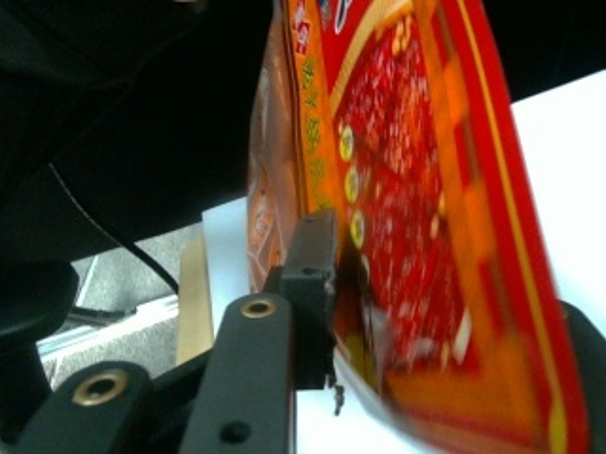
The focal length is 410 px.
Operator: depth of point [197, 261] relative to point [42, 140], how much more
[m] Round it. Just the number.
Robot: 0.13
Operator: depth of point [552, 106] relative to point [10, 137], how much more
[m] Round it. Just the number.
Robot: 0.16
Operator: depth of point [80, 326] relative to point [38, 120], how much more
[m] Round it. Just the number.
Robot: 1.01
Operator: If I'm looking through this camera, how far away is point [97, 330]? [m] Round it. Just the number.
Robot: 1.31
Operator: For the log: distance between point [97, 330] and point [38, 120]? [m] Round it. Just the number.
Robot: 1.20
Operator: what is distance between point [10, 137] and point [42, 140]
[m] Round it. Just the number.
Robot: 0.02
